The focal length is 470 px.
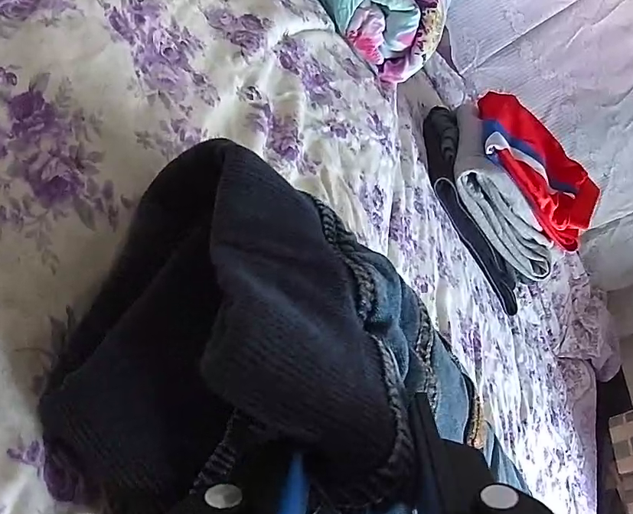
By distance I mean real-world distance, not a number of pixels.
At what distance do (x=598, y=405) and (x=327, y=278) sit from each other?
1208 millimetres

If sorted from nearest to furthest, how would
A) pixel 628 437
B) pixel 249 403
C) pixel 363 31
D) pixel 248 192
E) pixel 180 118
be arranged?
1. pixel 249 403
2. pixel 248 192
3. pixel 180 118
4. pixel 363 31
5. pixel 628 437

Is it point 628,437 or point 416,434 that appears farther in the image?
point 628,437

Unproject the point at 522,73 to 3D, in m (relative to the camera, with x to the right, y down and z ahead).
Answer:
(0.399, -0.373, 0.825)

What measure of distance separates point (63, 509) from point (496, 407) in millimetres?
461

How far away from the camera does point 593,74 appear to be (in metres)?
0.78

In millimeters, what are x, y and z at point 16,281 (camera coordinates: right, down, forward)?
(-76, 5, 101)

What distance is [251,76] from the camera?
259 millimetres

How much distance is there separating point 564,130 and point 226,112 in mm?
856

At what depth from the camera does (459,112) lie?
0.66 meters

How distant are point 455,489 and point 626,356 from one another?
1.39 metres

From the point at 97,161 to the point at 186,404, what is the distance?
8.5 cm

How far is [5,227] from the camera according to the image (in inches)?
4.07

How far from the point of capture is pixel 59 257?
116 mm

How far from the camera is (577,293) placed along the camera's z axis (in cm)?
102.8

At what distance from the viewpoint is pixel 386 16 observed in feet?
1.49

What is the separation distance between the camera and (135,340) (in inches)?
4.37

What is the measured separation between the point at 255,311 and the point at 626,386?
135.2 cm

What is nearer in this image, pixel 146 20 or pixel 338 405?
pixel 338 405

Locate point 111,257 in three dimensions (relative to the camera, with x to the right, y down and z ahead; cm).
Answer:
(-6.2, -0.1, 13.3)

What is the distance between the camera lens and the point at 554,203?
23.55 inches

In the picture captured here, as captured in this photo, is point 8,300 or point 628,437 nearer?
point 8,300

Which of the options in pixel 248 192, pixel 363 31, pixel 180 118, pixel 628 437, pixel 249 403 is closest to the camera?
pixel 249 403
